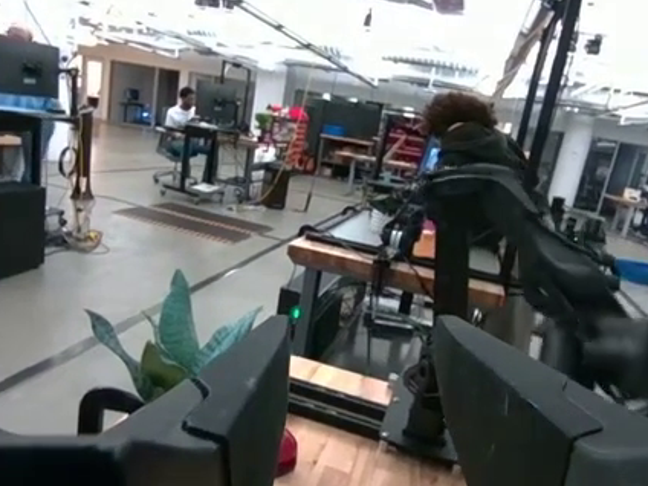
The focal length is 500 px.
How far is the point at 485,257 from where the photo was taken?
6.055ft

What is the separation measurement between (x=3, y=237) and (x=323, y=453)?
316.6 cm

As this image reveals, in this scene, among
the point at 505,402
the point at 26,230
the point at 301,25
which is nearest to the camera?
the point at 505,402

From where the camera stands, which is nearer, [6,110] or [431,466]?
[431,466]

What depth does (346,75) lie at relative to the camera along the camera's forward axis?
538.7 cm

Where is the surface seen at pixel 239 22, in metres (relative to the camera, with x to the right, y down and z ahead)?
(-0.910, -2.370, 5.348)

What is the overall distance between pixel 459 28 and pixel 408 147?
217.6 cm

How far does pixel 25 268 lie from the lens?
3309 millimetres

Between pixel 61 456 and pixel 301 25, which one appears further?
pixel 301 25

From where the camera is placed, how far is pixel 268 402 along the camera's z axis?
7.9cm

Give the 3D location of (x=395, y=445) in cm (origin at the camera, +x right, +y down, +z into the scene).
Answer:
(10.3, 29.5, 71.1)

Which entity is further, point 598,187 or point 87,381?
point 598,187

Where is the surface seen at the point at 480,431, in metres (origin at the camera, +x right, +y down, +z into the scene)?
(0.026, 0.031, 0.081)

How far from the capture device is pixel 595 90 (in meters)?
4.645

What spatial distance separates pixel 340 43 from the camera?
5254mm

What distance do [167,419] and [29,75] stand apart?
423.5 centimetres

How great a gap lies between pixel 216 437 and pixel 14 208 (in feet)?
12.052

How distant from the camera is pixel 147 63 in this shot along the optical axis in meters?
5.542

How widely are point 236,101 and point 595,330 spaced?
5.359 m

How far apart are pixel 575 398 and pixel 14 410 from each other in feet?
7.741

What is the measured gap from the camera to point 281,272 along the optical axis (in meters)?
4.139

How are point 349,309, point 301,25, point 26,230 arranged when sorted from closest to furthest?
point 349,309 → point 26,230 → point 301,25

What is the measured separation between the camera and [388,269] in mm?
1796
